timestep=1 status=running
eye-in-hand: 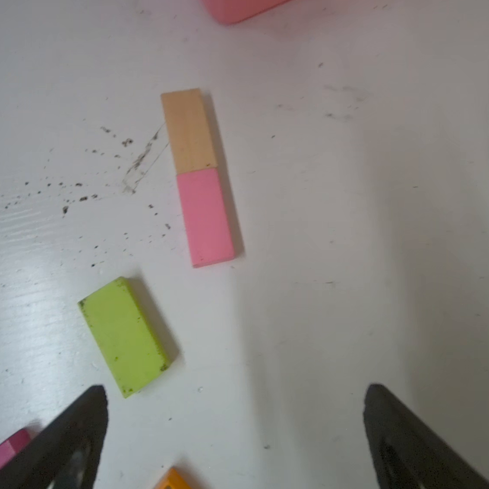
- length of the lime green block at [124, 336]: 62 mm
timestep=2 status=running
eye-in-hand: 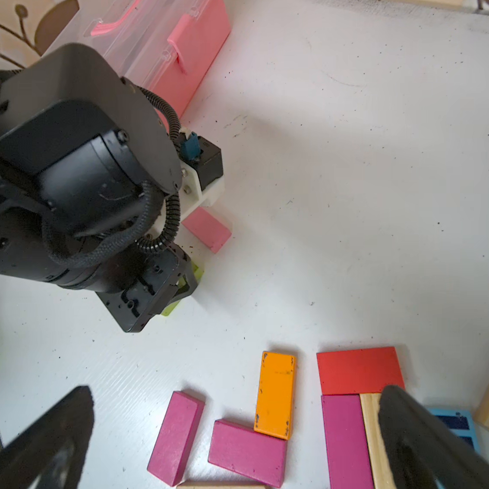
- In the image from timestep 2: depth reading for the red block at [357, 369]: 228 mm
